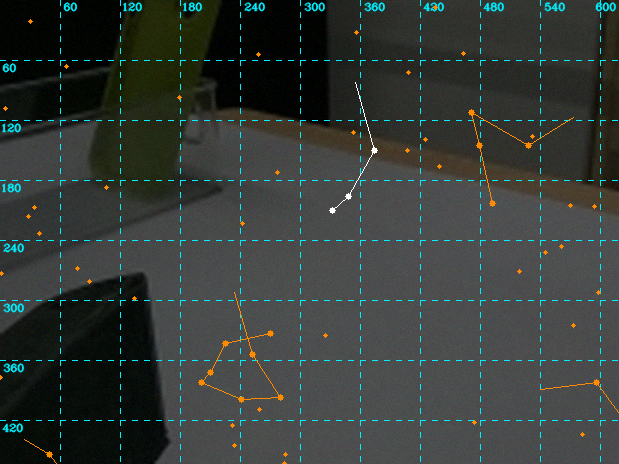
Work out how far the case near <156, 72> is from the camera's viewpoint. 51.6 centimetres
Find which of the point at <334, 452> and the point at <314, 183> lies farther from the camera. The point at <314, 183>
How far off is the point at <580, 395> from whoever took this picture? 27.6 centimetres
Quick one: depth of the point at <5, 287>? 40.0 centimetres
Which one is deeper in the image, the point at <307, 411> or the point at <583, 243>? The point at <583, 243>
